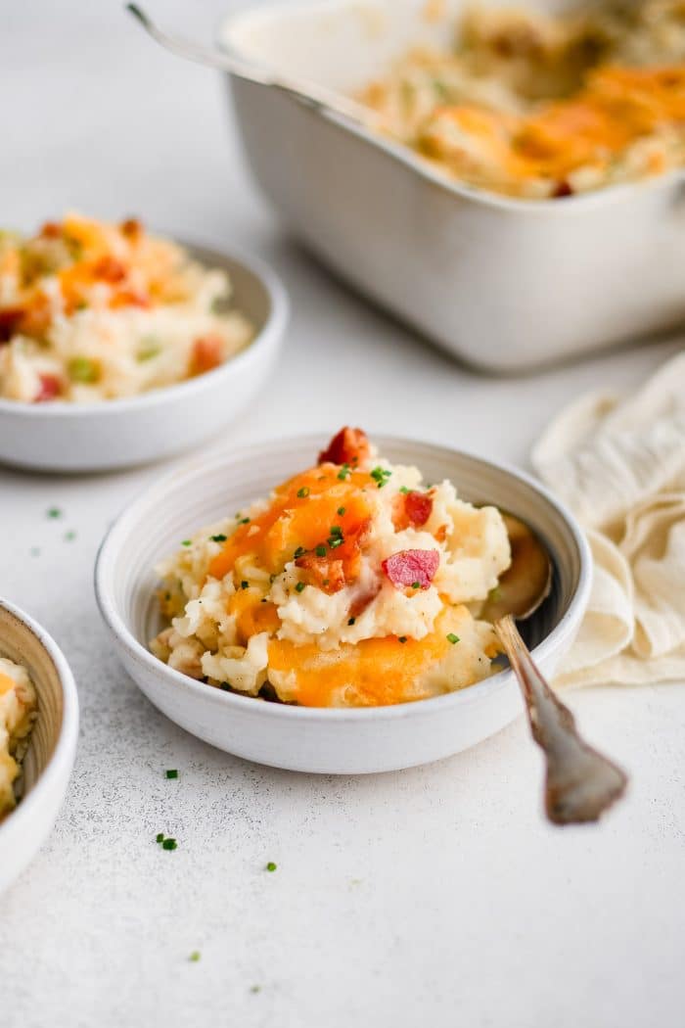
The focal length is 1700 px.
Question: The serving spoon at (543, 708) to the mashed potato at (339, 589), how far?
[a] 4 centimetres
[b] 14 centimetres
[c] 8 centimetres
Answer: c

Question: Let me know the depth of the mashed potato at (339, 589).
[a] 55 centimetres
[b] 113 centimetres
Answer: a

Question: Give me the range from the camera to the shallow bowl rim at (336, 712).
[a] 97 centimetres
[b] 52 centimetres
[c] 28 centimetres
[d] 15 centimetres
Answer: b

Question: Need the closer of the serving spoon at (543, 708) and the point at (639, 545) to the camera.
[a] the point at (639, 545)
[b] the serving spoon at (543, 708)
Answer: b

